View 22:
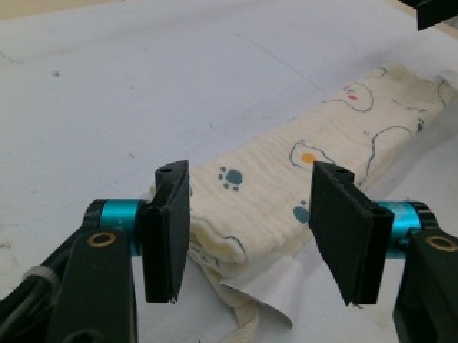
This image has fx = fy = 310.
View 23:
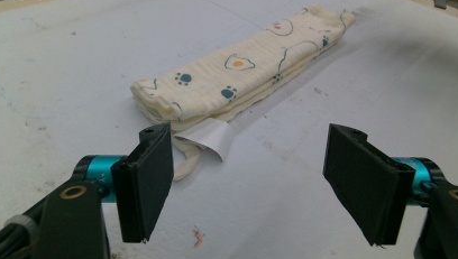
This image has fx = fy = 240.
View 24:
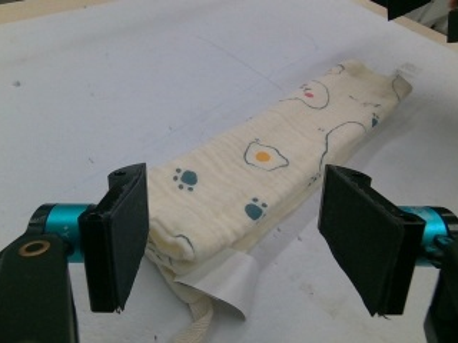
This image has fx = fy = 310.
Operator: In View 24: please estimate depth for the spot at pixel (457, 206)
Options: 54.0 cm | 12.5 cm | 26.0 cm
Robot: 26.0 cm
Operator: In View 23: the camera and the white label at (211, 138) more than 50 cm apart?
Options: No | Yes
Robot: No
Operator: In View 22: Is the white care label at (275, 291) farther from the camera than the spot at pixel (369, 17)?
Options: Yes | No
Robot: No
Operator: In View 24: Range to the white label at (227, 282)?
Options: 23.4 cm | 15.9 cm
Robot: 15.9 cm
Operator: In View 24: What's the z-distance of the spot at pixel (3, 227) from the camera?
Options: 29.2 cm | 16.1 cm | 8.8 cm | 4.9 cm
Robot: 16.1 cm
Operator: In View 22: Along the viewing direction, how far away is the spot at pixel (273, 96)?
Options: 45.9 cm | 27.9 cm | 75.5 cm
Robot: 27.9 cm
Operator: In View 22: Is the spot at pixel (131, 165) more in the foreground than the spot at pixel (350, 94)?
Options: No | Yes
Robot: Yes
